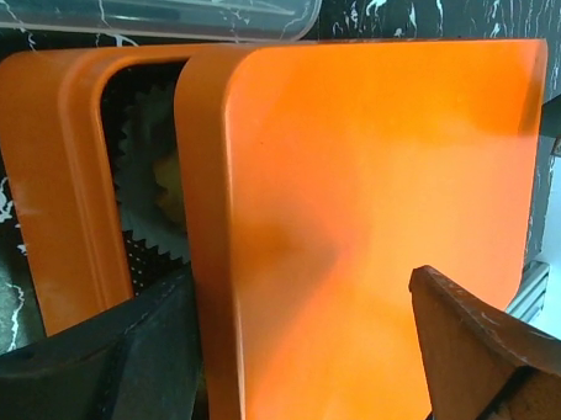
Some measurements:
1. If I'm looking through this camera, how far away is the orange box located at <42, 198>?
Roughly 143 mm from the viewpoint.
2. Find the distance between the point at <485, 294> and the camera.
I'd estimate 302 mm.
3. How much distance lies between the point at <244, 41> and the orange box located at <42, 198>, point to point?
111 mm
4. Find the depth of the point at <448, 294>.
Approximately 111 mm.
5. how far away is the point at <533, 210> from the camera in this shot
Estimated at 610 mm.
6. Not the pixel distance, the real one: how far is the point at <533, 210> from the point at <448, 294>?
It comes to 580 mm.
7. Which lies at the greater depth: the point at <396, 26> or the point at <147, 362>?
It would be the point at <396, 26>.
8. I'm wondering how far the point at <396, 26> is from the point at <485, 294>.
Best guess: 181 mm.
